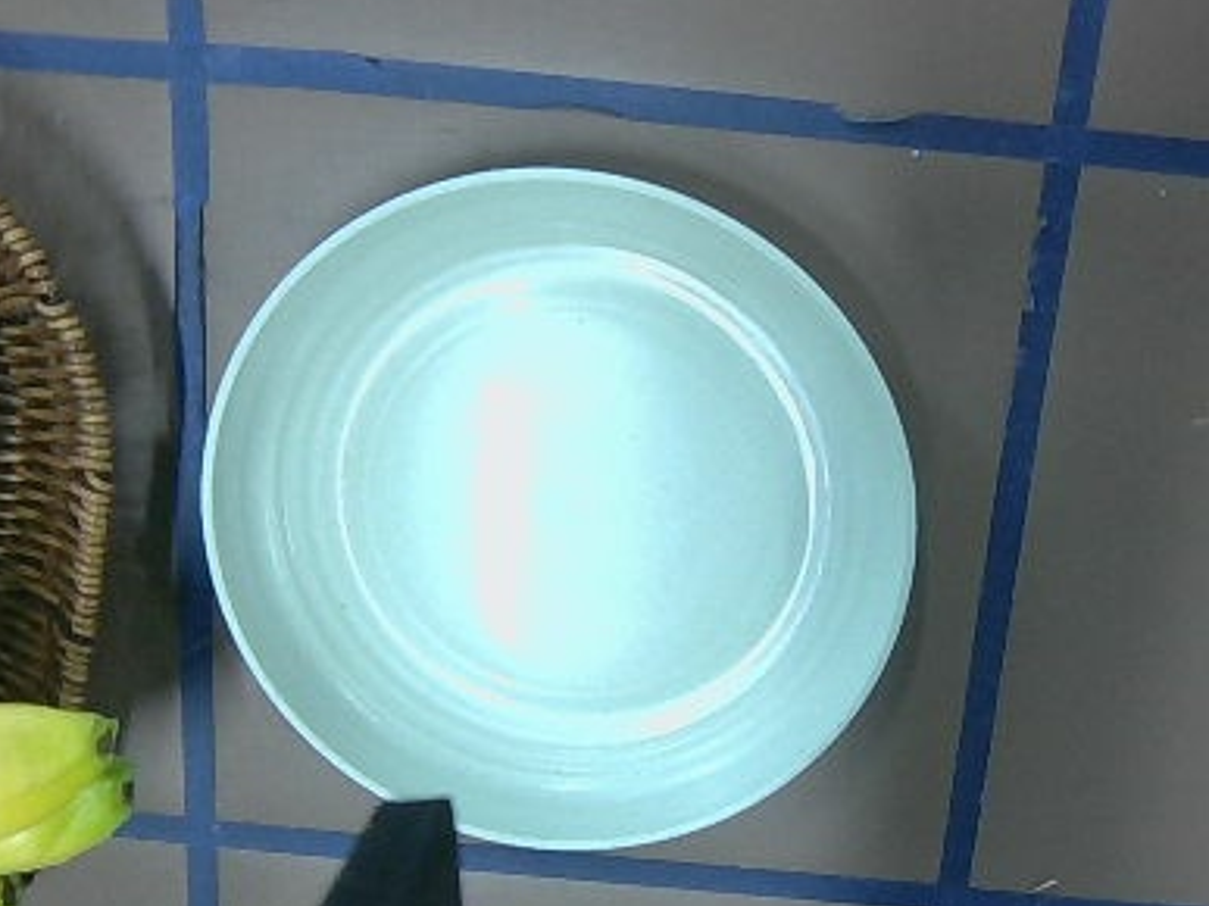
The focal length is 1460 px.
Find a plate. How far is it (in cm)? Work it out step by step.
Pixel: (560, 507)
Edges: (204, 507), (913, 507)
Span in pixels = 913 - 204 = 709 px
Actual span: about 19.7 cm
Depth = focal length * actual span / span in pixels = 1460 * 19.7 / 709 = 40.6 cm
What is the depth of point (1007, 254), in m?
0.408
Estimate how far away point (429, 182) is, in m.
0.403
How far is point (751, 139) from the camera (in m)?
0.399
